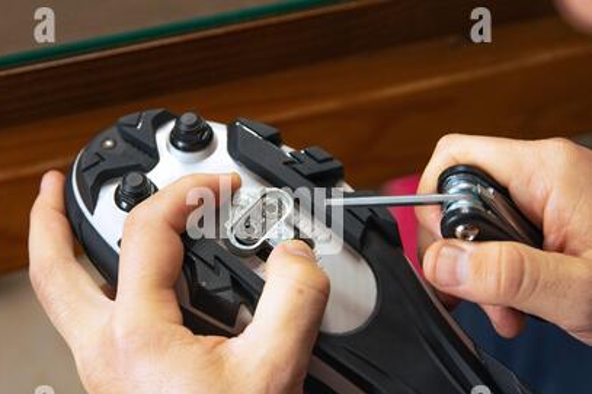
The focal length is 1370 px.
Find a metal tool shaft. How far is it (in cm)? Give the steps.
Position in the image: (397, 199)
Edges: (326, 202), (470, 197)
Span in the image = sqrt((470 - 326)^2 + (202 - 197)^2) = 144 px
Real span ≈ 6.3 cm
Distance = focal length * real span / span in the image = 1370 * 6.3 / 144 = 59.9 cm
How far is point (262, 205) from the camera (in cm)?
60.0
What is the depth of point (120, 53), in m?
0.725
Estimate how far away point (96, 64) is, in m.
0.727
